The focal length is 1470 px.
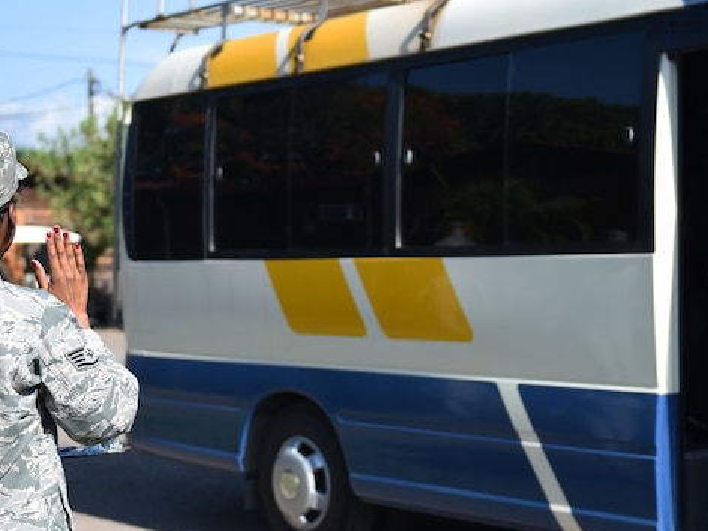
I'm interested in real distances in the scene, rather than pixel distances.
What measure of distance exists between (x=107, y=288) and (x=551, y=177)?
3306cm

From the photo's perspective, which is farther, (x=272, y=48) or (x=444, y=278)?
(x=272, y=48)

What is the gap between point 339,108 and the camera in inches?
334

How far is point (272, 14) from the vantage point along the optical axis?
1001 centimetres

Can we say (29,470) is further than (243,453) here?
No

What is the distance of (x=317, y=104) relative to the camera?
8646mm

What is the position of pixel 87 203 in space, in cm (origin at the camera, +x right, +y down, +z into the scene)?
(-689, -161, 3816)

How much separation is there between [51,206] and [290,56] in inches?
1229

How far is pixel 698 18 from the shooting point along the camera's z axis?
647cm

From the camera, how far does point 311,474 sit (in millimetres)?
8593

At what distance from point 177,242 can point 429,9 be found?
2.58m

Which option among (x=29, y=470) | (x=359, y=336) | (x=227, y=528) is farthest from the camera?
(x=227, y=528)

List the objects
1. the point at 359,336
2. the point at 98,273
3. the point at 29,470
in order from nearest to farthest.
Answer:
the point at 29,470 < the point at 359,336 < the point at 98,273

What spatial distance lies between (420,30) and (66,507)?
16.7ft

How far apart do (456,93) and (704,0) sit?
65.2 inches

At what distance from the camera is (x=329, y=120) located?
8.54 m

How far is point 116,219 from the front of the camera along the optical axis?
10350 mm

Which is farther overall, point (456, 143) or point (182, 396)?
point (182, 396)

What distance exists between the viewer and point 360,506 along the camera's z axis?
8431mm

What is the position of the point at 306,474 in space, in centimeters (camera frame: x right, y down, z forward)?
(-28, 123, 860)

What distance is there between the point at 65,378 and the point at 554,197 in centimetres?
426

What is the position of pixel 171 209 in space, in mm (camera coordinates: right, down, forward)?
(-1199, -370, 9696)

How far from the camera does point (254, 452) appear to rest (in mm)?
9013
